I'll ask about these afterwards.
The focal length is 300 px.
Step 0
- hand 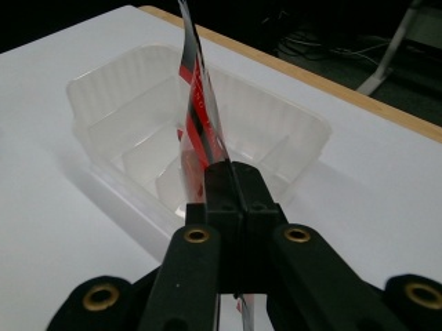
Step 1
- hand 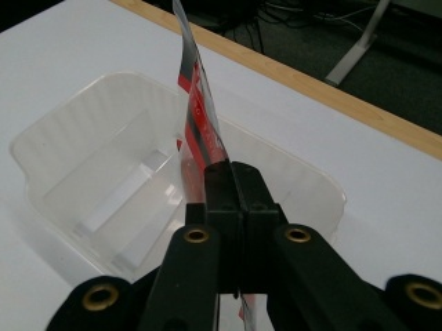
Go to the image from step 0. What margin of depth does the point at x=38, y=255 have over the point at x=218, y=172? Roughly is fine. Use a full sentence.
Seen from the camera, the point at x=38, y=255 lies further off than the point at x=218, y=172 by about 16 cm.

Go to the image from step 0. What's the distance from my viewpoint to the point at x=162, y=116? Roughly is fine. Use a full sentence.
The z-distance from the camera to the point at x=162, y=116 is 37 cm.

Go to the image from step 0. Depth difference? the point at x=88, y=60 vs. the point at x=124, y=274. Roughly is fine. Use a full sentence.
The difference in camera distance, the point at x=88, y=60 minus the point at x=124, y=274, is 22 cm.

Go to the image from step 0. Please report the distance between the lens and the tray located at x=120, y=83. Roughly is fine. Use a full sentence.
Looking through the camera, the tray located at x=120, y=83 is about 34 cm away.

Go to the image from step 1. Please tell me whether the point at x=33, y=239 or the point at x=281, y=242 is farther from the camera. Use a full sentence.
Looking at the point at x=33, y=239 and the point at x=281, y=242, the one further back is the point at x=33, y=239.

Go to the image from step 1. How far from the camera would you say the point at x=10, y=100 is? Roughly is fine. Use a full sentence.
Looking through the camera, the point at x=10, y=100 is about 36 cm away.

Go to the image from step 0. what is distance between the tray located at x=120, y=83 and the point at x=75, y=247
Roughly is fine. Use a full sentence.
A string stretched from the tray located at x=120, y=83 to the point at x=75, y=247 would measure 18 cm.

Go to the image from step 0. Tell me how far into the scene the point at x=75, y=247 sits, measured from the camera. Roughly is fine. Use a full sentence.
The point at x=75, y=247 lies at roughly 27 cm from the camera.

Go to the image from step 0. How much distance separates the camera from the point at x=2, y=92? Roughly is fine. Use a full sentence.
Relative to the camera, the point at x=2, y=92 sits at a depth of 41 cm.

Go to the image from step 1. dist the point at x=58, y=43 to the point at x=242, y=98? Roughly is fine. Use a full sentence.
The point at x=58, y=43 and the point at x=242, y=98 are 29 cm apart.

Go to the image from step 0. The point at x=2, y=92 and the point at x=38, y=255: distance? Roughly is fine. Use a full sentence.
The real-world distance between the point at x=2, y=92 and the point at x=38, y=255 is approximately 28 cm.

